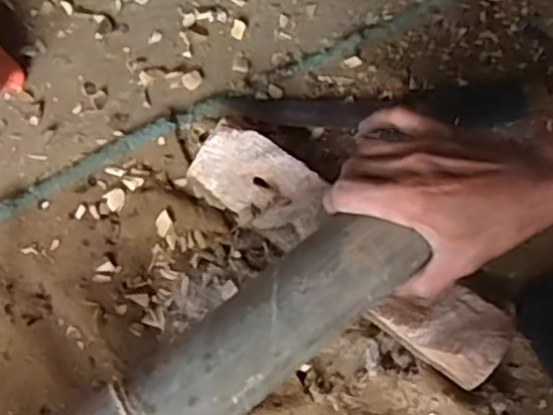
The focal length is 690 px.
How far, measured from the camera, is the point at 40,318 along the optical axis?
58.0 centimetres

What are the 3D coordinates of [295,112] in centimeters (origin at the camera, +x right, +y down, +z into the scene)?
(1.8, -8.9, 64.4)

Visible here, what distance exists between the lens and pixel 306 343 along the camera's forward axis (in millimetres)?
460

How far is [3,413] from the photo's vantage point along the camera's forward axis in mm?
558

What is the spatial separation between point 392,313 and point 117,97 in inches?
12.75

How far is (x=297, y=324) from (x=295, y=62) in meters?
0.308

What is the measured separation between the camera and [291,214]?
0.575 metres

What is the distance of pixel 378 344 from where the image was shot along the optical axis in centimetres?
59.1

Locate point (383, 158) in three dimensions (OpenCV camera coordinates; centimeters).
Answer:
(7.5, -3.5, 48.7)

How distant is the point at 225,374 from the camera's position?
44.5 cm

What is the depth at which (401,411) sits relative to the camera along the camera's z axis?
58.0 cm

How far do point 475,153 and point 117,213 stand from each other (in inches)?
12.46

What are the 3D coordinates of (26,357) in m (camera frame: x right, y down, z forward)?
(-0.208, 0.125, 0.570)

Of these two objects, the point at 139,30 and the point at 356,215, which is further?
the point at 139,30

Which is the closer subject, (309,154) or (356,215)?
(356,215)

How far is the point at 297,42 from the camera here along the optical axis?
684 millimetres

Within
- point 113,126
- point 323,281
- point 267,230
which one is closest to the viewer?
point 323,281

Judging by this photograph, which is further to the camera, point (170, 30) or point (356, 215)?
point (170, 30)

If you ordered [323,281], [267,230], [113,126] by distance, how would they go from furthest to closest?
[113,126], [267,230], [323,281]

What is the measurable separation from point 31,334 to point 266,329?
0.235 metres

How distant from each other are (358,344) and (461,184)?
203mm

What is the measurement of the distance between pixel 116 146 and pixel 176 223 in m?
0.094

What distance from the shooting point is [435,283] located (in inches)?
19.11
